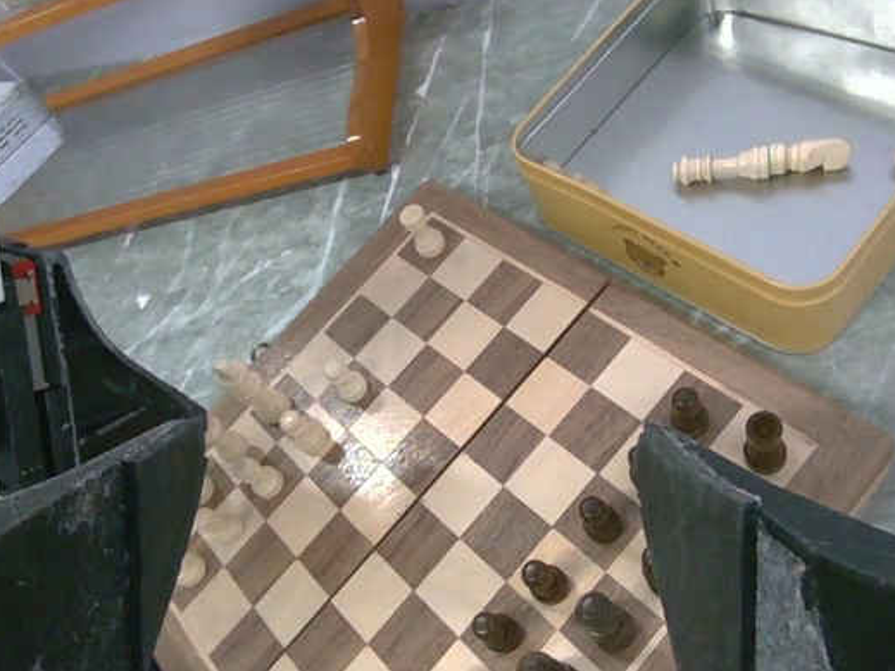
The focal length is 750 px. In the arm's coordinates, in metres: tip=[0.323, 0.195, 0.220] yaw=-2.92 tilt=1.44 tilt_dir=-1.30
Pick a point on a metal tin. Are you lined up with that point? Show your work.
Metal tin: at (780, 43)
Spot straight below the gripper: (588, 615)
Gap right in the image ≈ 0.135 m
Gap up in the image ≈ 0.318 m
Image right, in the arm's axes = (cos(yaw), sin(yaw)) = (cos(-2.92), sin(-2.92)) = (-0.976, -0.220)
Image up, in the arm's axes = (-sin(yaw), cos(yaw)) = (0.220, -0.976)
Move = gap right × image right + gap up × image up = 0.135 × (-0.976, -0.220) + 0.318 × (0.220, -0.976) = (-0.062, -0.340) m
Goal = tip + move = (0.323, 0.195) + (-0.062, -0.340) = (0.261, -0.145) m
Distance to move = √((-0.062)² + (-0.340)²) = 0.346 m
Lined up (within 0.02 m)? 0.346 ≥ 0.02, so no
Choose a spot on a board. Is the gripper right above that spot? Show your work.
Board: at (445, 325)
Spot straight below the gripper: (588, 615)
Gap right in the image ≈ -0.066 m
Gap up in the image ≈ 0.158 m
Image right, in the arm's axes = (cos(yaw), sin(yaw)) = (cos(-2.92), sin(-2.92)) = (-0.976, -0.220)
Image up, in the arm's axes = (-sin(yaw), cos(yaw)) = (0.220, -0.976)
Move = gap right × image right + gap up × image up = -0.066 × (-0.976, -0.220) + 0.158 × (0.220, -0.976) = (0.099, -0.140) m
Goal = tip + move = (0.323, 0.195) + (0.099, -0.140) = (0.422, 0.055) m
Distance to move = √(0.099² + (-0.140)²) = 0.171 m
Lined up (within 0.02 m)? 0.171 ≥ 0.02, so no
